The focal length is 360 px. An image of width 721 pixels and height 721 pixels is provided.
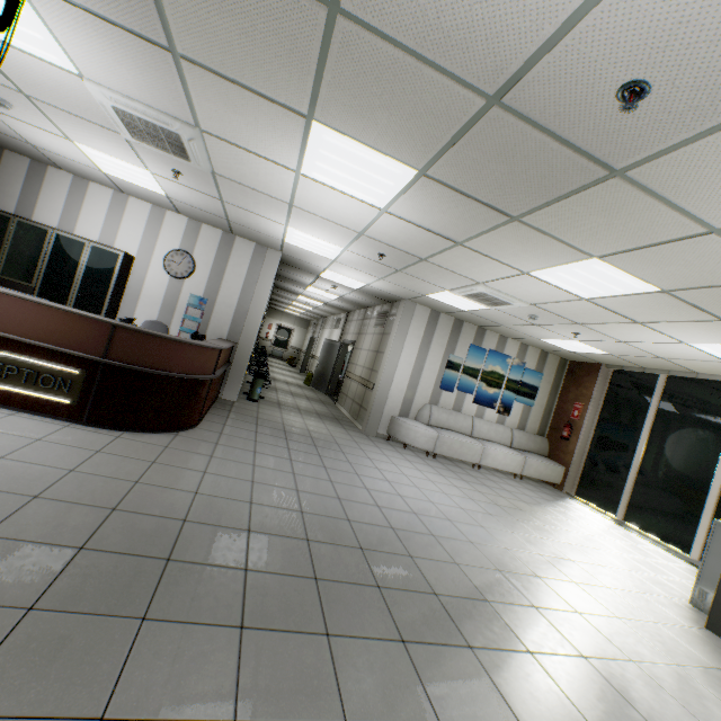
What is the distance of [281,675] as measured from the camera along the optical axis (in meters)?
1.78

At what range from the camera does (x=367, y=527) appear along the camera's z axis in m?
3.66

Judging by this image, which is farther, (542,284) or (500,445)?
(500,445)

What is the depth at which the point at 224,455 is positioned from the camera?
441 centimetres

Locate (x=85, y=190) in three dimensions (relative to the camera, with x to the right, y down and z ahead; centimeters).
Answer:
(-509, -313, 666)

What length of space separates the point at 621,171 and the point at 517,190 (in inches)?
28.1

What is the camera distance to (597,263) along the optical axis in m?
3.73

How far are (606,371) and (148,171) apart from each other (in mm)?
10184

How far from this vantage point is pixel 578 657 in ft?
8.64

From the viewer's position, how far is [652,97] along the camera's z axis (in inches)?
71.1

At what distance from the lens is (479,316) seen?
7.80 meters

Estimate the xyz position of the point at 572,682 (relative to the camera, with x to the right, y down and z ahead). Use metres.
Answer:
(1.39, 2.11, 2.36)

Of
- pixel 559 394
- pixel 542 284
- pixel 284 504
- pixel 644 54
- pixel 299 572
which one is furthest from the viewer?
pixel 559 394

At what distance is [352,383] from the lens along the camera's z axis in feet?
35.1

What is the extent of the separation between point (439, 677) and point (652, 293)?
4295 mm

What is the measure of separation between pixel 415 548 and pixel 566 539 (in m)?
3.12

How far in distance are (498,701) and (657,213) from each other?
11.1ft

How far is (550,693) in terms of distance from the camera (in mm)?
2203

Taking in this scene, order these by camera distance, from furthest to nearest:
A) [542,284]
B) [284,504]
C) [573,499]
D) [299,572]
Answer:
[573,499], [542,284], [284,504], [299,572]

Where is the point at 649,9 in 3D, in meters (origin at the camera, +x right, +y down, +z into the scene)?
(1.16, -1.41, 1.45)

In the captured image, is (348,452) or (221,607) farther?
(348,452)

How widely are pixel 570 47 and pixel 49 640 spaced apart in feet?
11.8

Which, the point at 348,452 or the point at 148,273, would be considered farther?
the point at 148,273
